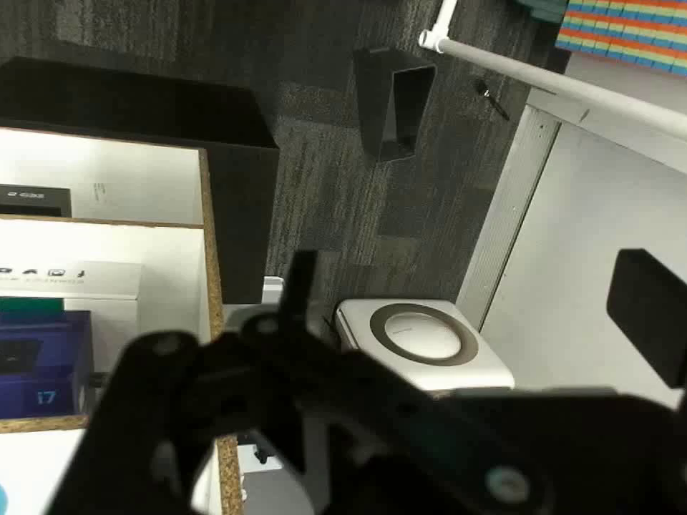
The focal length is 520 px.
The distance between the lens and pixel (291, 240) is 147.8 centimeters.
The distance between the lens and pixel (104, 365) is 57.4 centimeters.
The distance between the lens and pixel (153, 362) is 10.4 centimeters.
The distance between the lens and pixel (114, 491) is 7.5 centimeters.
